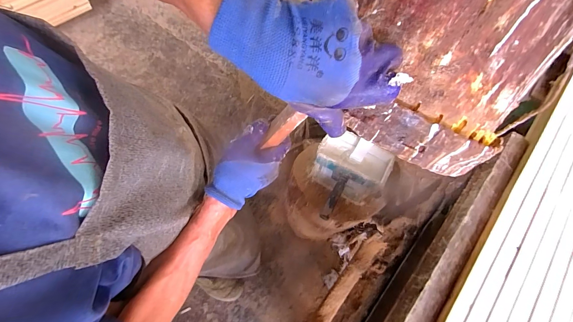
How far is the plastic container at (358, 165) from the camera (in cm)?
78.9
